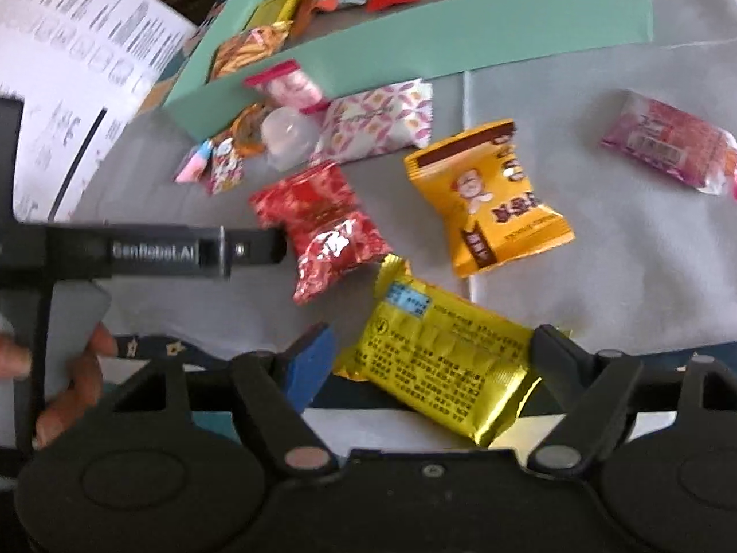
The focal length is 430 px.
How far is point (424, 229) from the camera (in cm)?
23.3
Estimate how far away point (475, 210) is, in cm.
20.3
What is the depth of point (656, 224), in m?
0.190
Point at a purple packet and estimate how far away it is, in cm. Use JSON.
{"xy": [671, 144], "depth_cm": 19.7}
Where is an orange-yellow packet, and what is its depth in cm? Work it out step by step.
Location: (488, 201)
Edge pixels: (457, 135), (517, 259)
Apparent size = sqrt((517 - 457)^2 + (259 - 135)^2) = 138 px
Real size: about 7.0 cm
Depth = focal length * real size / apparent size = 430 * 7.0 / 138 = 21.8 cm
